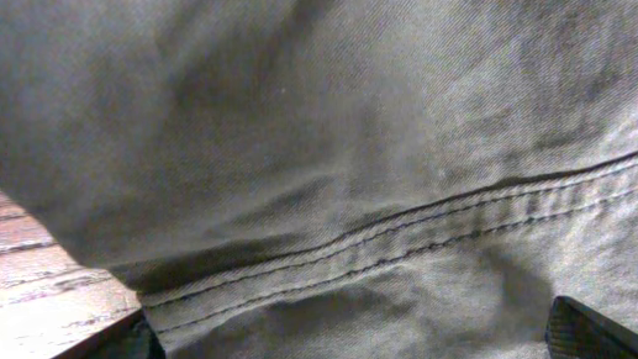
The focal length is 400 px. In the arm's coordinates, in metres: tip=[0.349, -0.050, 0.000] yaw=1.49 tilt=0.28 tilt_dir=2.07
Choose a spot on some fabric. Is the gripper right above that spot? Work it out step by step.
Fabric: at (364, 148)
Where the gripper would land: (353, 302)
Error right in the image ≈ 0.003 m
Error up in the image ≈ 0.039 m
Image right, in the arm's axes = (cos(yaw), sin(yaw)) = (cos(1.49), sin(1.49)) = (0.081, 0.997)
Image up, in the arm's axes = (-sin(yaw), cos(yaw)) = (-0.997, 0.081)
Move = error right · image right + error up · image up = 0.003 · (0.081, 0.997) + 0.039 · (-0.997, 0.081) = (-0.039, 0.006) m
Target = tip + move = (0.349, -0.050) + (-0.039, 0.006) = (0.310, -0.044) m
Length of the move = √((-0.039)² + 0.006²) = 0.039 m
Lined up (within 0.02 m)? 0.039 ≥ 0.02, so no
